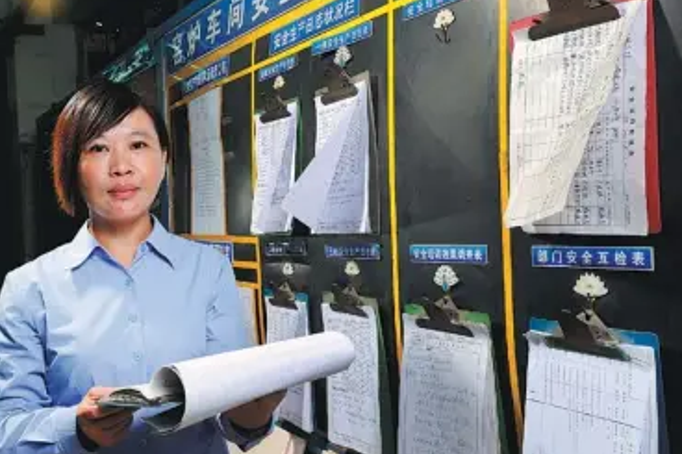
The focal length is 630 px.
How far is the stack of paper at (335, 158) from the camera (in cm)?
94.3
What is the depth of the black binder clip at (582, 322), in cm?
69.5
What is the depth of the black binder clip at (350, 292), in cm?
98.6
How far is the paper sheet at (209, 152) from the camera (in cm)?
106.9
